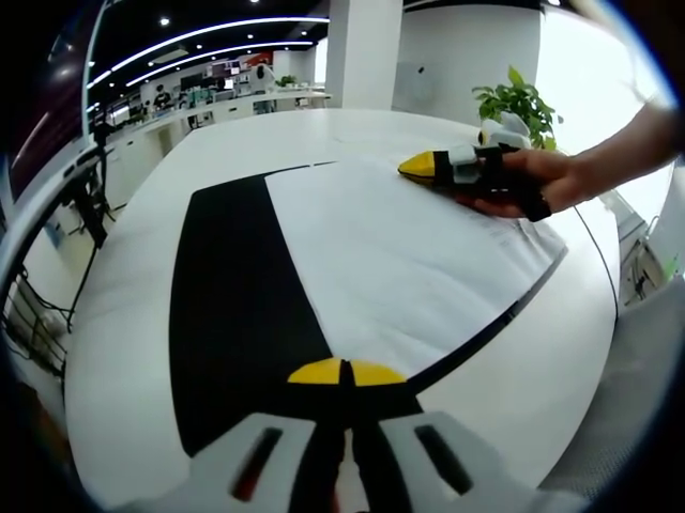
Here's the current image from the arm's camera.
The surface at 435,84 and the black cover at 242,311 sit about 337.2 cm from each other.
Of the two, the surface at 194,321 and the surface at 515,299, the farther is the surface at 515,299.
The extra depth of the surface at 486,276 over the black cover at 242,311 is 2.7 cm.
